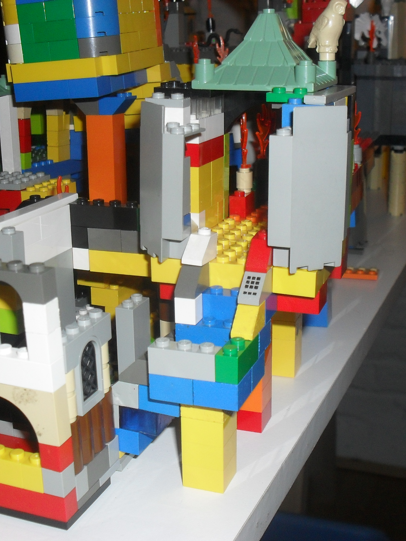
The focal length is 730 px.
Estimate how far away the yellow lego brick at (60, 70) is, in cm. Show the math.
Opposite edges: (7, 74), (101, 67)
Actual span ≈ 4.9 cm
Apparent span = sqrt((101 - 7)^2 + (74 - 67)^2) = 94 px
Distance = focal length * actual span / apparent span = 730 * 4.9 / 94 = 38.1 cm
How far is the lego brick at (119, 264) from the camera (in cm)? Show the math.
Opposite edges: (89, 260), (150, 265)
Actual span ≈ 2.5 cm
Apparent span = sqrt((150 - 89)^2 + (265 - 260)^2) = 61 px
Distance = focal length * actual span / apparent span = 730 * 2.5 / 61 = 29.9 cm
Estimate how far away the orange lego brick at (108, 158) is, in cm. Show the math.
Opposite edges: (104, 115), (107, 202)
Actual span ≈ 4.9 cm
Apparent span = sqrt((107 - 104)^2 + (202 - 115)^2) = 87 px
Distance = focal length * actual span / apparent span = 730 * 4.9 / 87 = 41.1 cm
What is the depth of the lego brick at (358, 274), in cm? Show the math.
Opposite edges: (342, 274), (378, 275)
Actual span ≈ 2.5 cm
Apparent span = sqrt((378 - 342)^2 + (275 - 274)^2) = 36 px
Distance = focal length * actual span / apparent span = 730 * 2.5 / 36 = 50.7 cm
